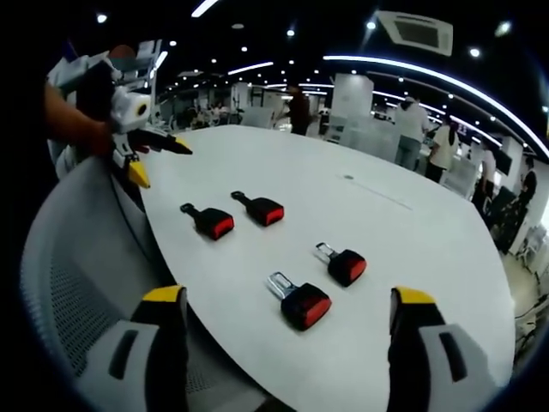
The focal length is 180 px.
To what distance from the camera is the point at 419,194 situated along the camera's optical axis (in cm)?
59.4

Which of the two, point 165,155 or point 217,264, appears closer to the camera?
point 217,264

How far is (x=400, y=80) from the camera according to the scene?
3270mm

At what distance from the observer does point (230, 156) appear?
0.73 m

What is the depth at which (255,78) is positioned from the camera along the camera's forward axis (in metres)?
5.24

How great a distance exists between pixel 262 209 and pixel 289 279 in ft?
0.48

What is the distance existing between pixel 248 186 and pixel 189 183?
0.18m

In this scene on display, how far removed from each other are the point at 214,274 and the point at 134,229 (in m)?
0.21

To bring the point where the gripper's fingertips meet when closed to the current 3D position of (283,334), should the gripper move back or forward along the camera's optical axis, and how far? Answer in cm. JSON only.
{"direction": "forward", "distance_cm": 5.1}

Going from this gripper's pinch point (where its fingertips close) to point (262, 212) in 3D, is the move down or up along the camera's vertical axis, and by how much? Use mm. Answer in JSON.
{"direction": "up", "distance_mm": 58}

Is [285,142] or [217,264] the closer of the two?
[217,264]

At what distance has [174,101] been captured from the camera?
14.870ft

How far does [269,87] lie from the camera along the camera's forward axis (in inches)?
214.66

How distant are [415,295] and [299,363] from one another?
0.482 feet

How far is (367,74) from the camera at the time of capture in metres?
3.73

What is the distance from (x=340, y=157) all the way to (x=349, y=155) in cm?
10.1

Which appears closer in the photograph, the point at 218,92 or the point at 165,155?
the point at 165,155

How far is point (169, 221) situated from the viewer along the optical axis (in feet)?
1.09

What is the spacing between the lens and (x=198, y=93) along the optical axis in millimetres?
4897

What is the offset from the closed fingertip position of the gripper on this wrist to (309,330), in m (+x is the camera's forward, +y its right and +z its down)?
(0.055, 0.030, 0.083)

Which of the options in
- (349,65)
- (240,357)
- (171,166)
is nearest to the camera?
(240,357)

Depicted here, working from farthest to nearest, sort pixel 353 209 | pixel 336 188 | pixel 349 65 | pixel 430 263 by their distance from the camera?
pixel 349 65 → pixel 336 188 → pixel 353 209 → pixel 430 263

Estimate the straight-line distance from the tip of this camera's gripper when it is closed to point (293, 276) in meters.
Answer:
0.13

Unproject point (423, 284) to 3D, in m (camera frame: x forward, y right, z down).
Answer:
(0.230, 0.258, 0.134)

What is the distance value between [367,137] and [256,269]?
4.353 ft

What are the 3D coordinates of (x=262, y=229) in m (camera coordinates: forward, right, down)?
(0.339, -0.035, 0.036)

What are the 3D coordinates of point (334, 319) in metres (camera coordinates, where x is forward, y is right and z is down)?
(0.194, 0.069, 0.140)
